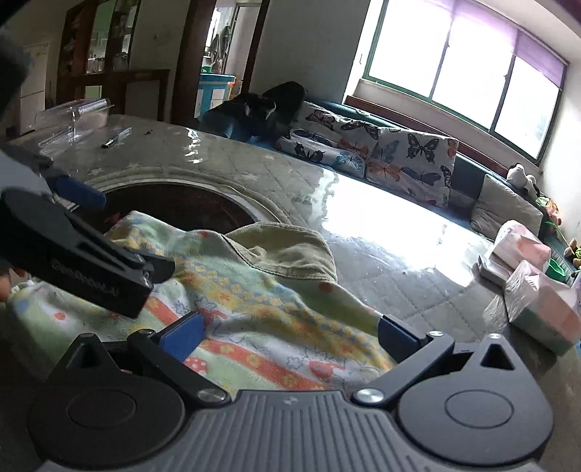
How far from the camera would you say the garment at x=254, y=297 is? Measure in meters. Roughly is fine. Return JSON.
Answer:
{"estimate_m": 0.17}
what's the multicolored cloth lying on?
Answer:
the grey tabletop
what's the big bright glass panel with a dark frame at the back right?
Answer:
It's a window letting in daylight.
Work out how far the spot at pixel x=402, y=35 is from the camera's viewpoint. Measure in meters. Roughly is fine. Return JSON.
Answer:
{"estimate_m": 1.79}
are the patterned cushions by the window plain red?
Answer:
no, they're pale with a dark pattern
